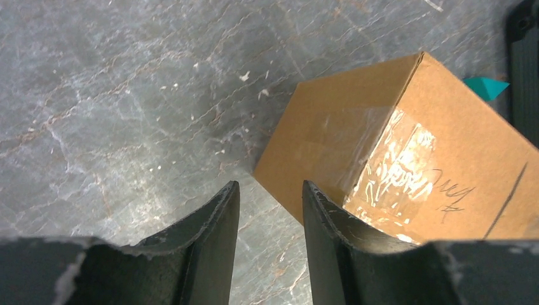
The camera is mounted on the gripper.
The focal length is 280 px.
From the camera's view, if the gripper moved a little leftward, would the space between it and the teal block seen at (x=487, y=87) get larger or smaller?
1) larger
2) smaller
1) larger
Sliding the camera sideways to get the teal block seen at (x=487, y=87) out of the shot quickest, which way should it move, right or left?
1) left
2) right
1) left
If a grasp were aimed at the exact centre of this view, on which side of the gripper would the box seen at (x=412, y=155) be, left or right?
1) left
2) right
2) right
